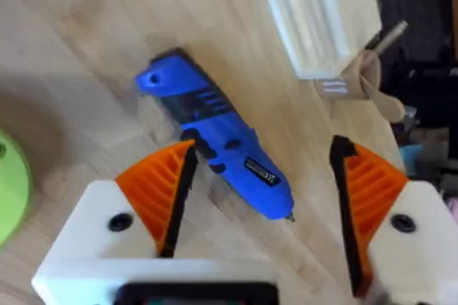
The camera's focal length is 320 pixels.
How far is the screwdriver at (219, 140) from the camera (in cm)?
27.1
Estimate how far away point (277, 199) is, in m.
0.306
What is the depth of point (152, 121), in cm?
27.4
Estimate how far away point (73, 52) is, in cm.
23.0
